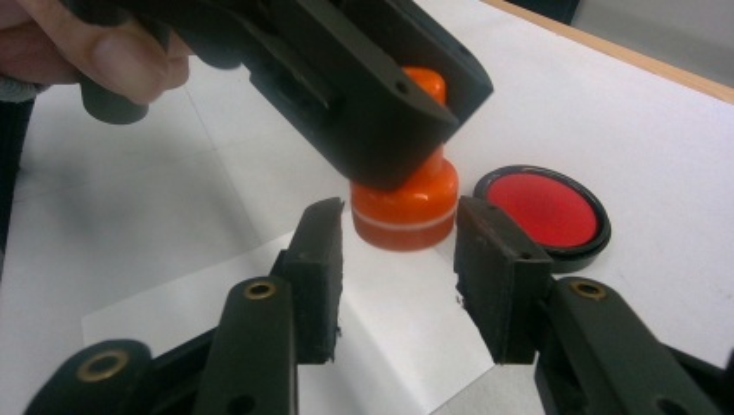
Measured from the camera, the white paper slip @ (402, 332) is 15.4 cm away.
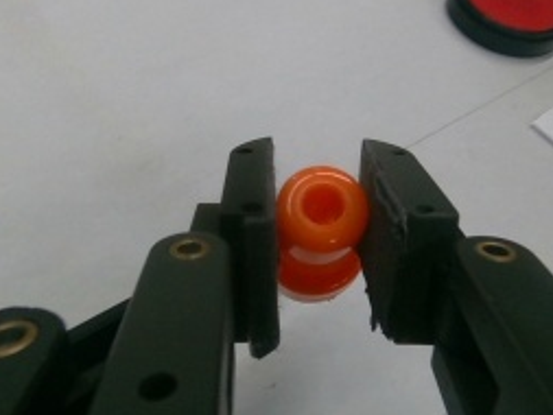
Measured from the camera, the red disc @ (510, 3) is 26.2 cm away.
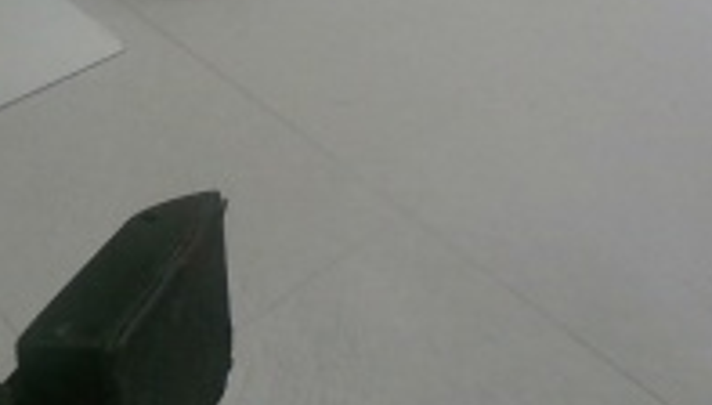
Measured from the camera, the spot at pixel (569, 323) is 18.1 cm away.
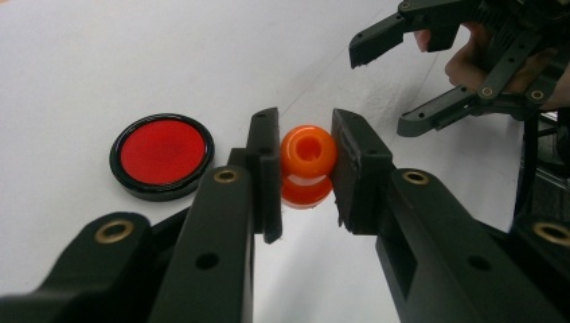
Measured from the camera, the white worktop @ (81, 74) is 24.6 cm away.
